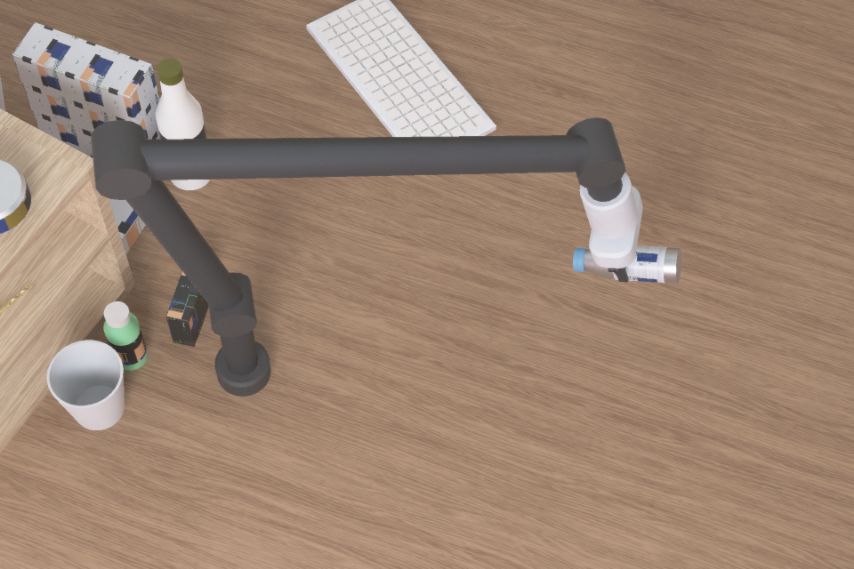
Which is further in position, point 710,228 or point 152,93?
point 710,228

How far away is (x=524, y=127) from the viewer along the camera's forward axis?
196.1cm

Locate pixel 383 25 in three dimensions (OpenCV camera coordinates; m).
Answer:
(-0.064, -0.383, 2.027)

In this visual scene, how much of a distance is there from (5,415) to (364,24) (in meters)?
0.766

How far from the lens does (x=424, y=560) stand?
1642 millimetres

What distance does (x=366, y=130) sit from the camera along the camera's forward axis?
6.396ft

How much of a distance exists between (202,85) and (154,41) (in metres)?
0.111

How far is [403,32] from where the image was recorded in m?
2.018

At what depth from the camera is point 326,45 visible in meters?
2.004

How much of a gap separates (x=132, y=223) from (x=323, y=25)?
17.07 inches

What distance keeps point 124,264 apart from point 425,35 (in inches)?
23.24

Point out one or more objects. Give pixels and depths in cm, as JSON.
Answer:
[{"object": "box", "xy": [83, 86], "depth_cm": 172.3}, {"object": "keyboard", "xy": [398, 72], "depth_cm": 198.1}]

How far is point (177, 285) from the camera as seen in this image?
5.685 ft

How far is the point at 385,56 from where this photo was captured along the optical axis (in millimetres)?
1998

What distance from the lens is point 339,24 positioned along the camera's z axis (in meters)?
2.021

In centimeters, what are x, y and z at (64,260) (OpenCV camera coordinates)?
(-43.6, -2.8, 165.2)

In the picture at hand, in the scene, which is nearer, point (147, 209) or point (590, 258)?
point (147, 209)

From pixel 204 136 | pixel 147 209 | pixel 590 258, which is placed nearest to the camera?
pixel 147 209
